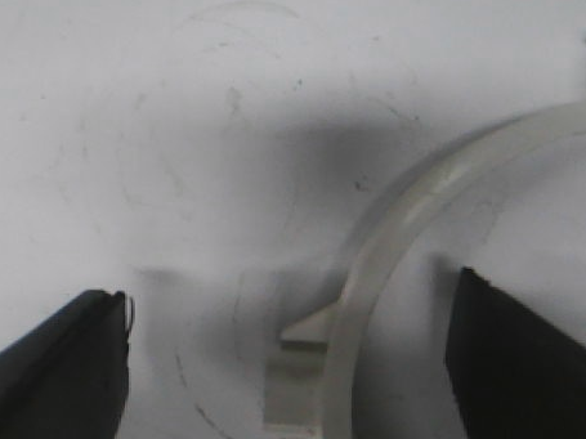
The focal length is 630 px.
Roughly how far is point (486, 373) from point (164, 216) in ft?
0.25

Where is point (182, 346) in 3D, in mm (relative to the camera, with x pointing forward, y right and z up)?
(146, -25, -29)

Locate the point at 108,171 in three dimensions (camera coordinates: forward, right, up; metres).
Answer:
(0.146, -0.043, 0.011)

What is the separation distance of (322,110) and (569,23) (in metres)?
0.06

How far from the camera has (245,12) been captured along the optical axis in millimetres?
142

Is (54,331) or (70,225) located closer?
(54,331)

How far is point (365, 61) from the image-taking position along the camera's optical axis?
14.0 centimetres

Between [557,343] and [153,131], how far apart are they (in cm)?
9.5

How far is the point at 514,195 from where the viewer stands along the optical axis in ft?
0.46

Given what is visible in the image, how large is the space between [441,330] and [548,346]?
49 millimetres

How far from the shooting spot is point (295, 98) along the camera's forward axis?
5.59 inches

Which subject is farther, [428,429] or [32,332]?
[428,429]

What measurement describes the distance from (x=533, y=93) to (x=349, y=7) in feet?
0.15

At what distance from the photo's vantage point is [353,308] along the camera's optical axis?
13.2 cm

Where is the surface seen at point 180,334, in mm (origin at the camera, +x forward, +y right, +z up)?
(146, -26, -26)

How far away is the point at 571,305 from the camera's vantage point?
0.454 ft

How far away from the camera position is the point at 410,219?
0.14m

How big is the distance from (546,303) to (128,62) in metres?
0.11

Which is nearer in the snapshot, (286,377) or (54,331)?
(54,331)

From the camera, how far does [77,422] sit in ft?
0.31

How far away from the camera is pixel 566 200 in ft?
0.45
